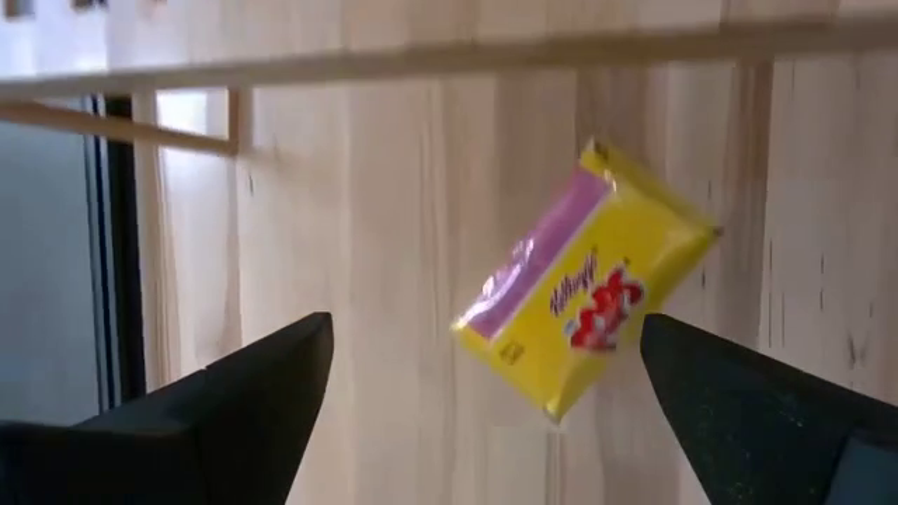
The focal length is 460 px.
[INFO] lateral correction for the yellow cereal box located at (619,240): right
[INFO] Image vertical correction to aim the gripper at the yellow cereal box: up
